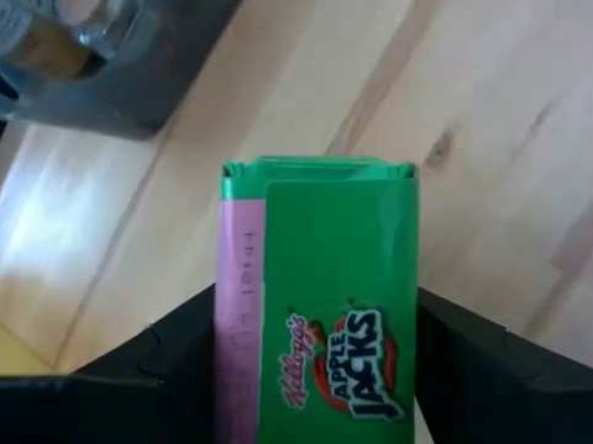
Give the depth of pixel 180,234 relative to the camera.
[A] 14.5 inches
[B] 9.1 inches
B
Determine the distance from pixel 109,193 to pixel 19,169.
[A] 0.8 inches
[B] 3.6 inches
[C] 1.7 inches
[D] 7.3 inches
B
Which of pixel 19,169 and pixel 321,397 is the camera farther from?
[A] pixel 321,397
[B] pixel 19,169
B
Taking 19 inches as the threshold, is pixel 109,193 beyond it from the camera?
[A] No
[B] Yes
A
